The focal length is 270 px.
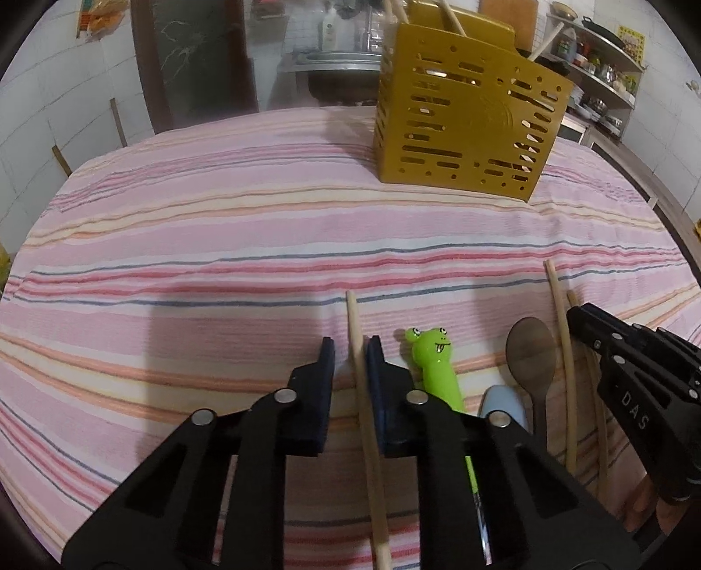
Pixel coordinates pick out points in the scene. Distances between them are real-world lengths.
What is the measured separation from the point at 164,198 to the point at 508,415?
26.3 centimetres

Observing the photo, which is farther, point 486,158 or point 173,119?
point 173,119

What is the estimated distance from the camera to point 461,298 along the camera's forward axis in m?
0.141

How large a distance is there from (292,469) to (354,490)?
27mm

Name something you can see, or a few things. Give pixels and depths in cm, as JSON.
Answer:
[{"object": "wooden chopstick", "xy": [357, 347], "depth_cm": 12.3}, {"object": "dark spoon", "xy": [532, 351], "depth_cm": 11.8}, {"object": "sink", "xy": [338, 66], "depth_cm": 66.1}, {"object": "green frog-handled utensil", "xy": [436, 364], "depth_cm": 10.9}, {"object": "pink striped tablecloth", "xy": [219, 246], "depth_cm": 15.5}, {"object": "yellow slotted utensil holder", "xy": [469, 119], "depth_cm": 16.0}]

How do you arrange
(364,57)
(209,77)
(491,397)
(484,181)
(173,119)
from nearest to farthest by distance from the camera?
(491,397) → (484,181) → (364,57) → (209,77) → (173,119)

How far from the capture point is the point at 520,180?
19.8 cm

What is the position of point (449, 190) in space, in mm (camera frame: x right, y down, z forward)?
(82, -73, 206)

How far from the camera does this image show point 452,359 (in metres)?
0.120

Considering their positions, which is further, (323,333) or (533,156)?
(533,156)

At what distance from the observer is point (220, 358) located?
0.377ft

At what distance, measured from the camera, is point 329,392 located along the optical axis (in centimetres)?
8.2

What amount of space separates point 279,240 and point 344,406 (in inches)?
4.05

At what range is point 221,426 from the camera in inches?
2.53

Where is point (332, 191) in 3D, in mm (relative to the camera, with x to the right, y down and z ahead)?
(-13, -64, 191)

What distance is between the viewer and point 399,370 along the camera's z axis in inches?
3.65

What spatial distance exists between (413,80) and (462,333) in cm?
16.1

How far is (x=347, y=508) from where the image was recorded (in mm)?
79
